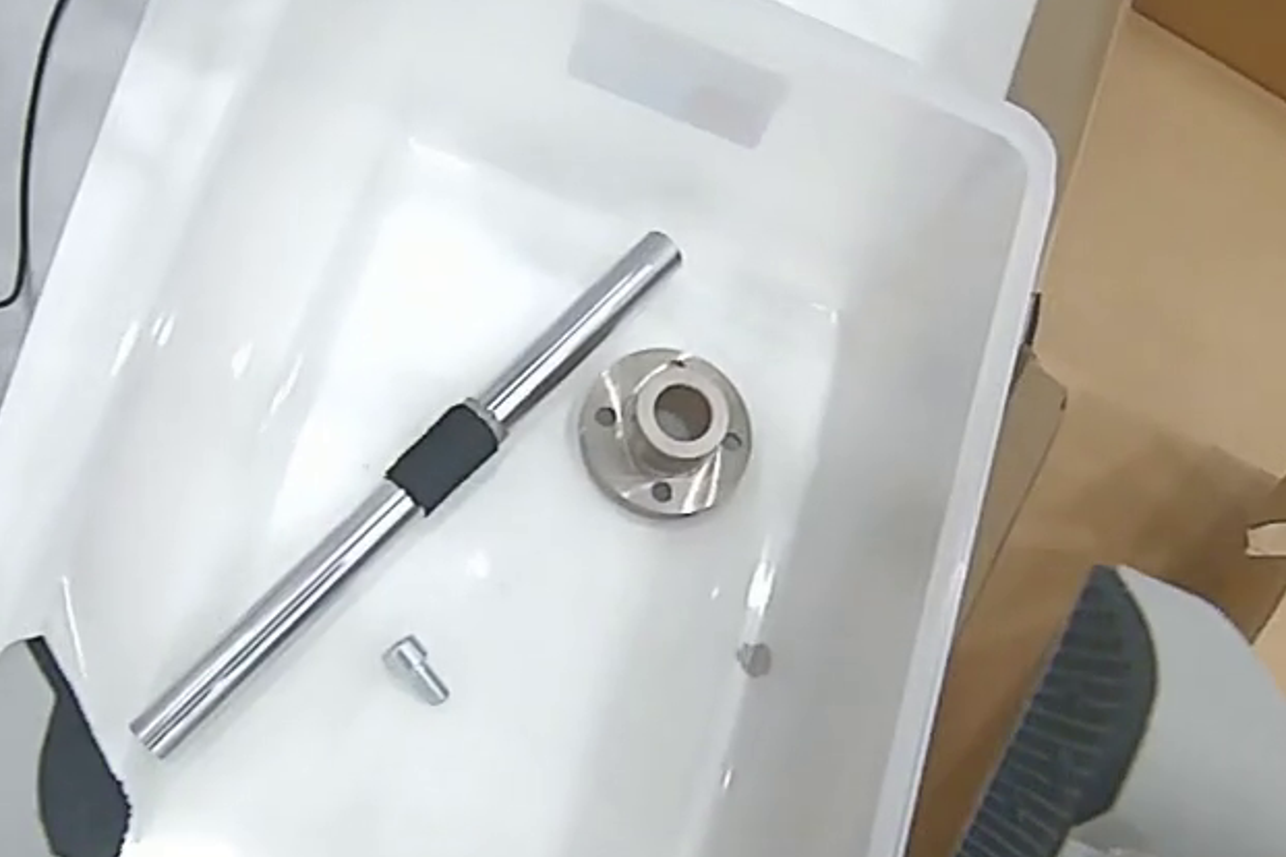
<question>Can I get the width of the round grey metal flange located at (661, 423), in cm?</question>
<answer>approximately 5.7 centimeters</answer>
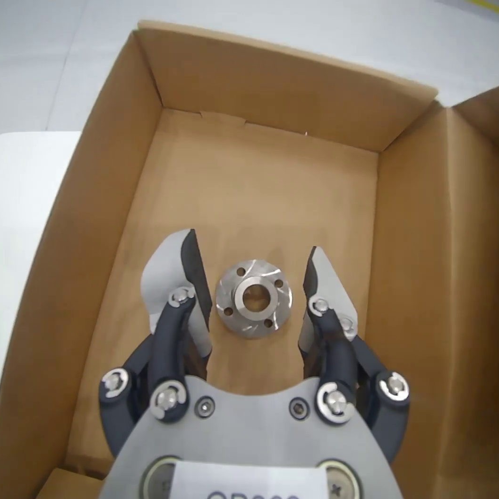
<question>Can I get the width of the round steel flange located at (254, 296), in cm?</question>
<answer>approximately 5.6 centimeters</answer>
